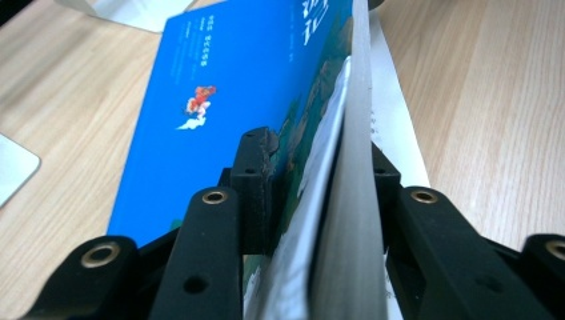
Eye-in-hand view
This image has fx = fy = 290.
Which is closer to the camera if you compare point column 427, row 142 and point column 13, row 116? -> Point column 427, row 142.
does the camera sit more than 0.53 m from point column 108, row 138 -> No.
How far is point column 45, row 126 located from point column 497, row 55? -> 0.358 m.
